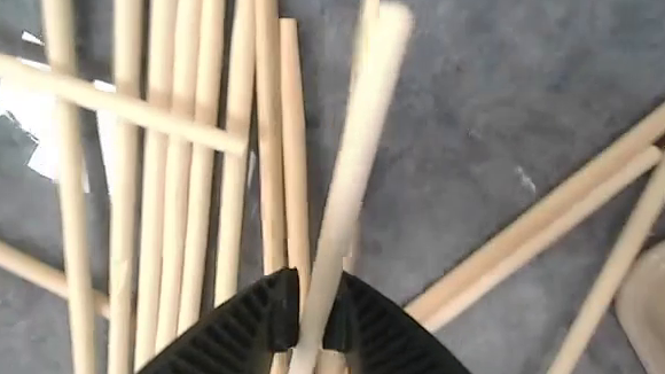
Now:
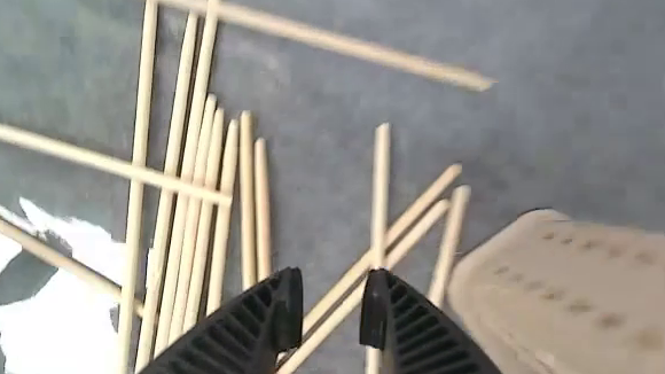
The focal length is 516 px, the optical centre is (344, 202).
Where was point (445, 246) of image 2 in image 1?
[633, 224]
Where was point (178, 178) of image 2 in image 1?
[143, 100]
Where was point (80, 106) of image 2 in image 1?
out of view
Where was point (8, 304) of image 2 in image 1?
out of view
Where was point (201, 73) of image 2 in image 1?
out of view
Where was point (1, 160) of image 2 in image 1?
out of view
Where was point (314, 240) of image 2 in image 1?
[399, 212]
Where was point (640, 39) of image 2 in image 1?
out of view
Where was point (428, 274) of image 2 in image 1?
[593, 270]
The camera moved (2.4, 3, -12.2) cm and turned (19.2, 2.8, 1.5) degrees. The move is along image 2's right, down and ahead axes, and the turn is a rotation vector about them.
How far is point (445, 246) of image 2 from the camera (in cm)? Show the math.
Match in image 1: (633, 224)
Lens distortion: small
Without the rotation = (633, 224) rotated by (-19.2, -2.8, -1.5) degrees = (622, 396)
Parallax in x = 622 - 445 = 177 px
Pixels from centre = 622 - 344 = 278 px
Depth = (focal length * move right - pixels from centre * move ahead) / parallax = (516 * 2.4 - 278 * (-12.2)) / 177 = (1238.4 - (-3391.6)) / 177 = 4630 / 177 = 26.2 cm
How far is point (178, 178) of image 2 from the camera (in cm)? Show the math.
Match in image 1: (143, 100)
Lens distortion: small
Without the rotation = (143, 100) rotated by (-19.2, -2.8, -1.5) degrees = (115, 280)
Parallax in y = 280 - 178 = 102 px
Pixels from centre = 280 - 202 = 78 px
Depth = (focal length * move down - pixels from centre * move ahead) / parallax = (516 * 3 - 78 * (-12.2)) / 102 = (1548 - (-951.6)) / 102 = 2499.6 / 102 = 24.5 cm
